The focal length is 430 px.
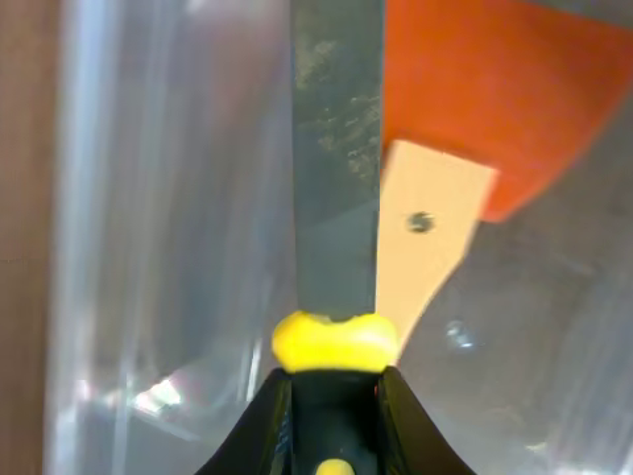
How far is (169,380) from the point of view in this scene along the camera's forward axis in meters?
0.20

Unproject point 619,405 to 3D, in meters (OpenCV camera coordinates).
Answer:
(0.118, 0.066, 0.159)

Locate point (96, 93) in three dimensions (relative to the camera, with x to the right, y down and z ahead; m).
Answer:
(-0.090, -0.059, 0.180)

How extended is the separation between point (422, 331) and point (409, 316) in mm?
15

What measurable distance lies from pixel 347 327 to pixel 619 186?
0.12 meters

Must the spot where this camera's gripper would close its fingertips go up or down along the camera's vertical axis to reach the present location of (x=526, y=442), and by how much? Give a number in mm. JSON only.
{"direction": "down", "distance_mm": 51}

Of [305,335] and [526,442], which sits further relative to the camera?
[526,442]

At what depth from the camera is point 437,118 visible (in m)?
0.15

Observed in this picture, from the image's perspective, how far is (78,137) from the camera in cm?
18.7

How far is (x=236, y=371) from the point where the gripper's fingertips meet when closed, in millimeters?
107

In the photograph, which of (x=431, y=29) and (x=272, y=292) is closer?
(x=431, y=29)

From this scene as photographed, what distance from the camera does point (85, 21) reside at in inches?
6.87

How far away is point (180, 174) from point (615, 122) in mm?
163

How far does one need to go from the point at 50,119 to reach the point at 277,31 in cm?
10.7

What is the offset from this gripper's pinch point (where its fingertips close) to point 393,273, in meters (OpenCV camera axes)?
(0.024, -0.021, 0.060)

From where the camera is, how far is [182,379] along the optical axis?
20.2 centimetres

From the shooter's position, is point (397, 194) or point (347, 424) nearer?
point (347, 424)

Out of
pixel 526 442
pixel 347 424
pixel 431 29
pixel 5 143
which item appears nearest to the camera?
pixel 347 424

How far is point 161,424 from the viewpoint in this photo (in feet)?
0.69

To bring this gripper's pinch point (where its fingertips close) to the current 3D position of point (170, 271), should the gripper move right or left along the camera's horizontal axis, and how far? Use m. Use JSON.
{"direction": "left", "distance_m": 0.068}

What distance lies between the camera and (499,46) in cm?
14.1

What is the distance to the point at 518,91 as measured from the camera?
0.14 metres

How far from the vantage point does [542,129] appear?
0.14 metres

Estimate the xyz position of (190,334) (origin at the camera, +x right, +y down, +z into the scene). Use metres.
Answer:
(-0.056, 0.044, 0.195)

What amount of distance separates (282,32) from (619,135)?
12.3 cm

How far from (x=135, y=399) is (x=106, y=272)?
64mm

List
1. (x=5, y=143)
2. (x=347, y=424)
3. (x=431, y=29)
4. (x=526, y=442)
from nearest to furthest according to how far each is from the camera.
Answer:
(x=347, y=424)
(x=431, y=29)
(x=526, y=442)
(x=5, y=143)
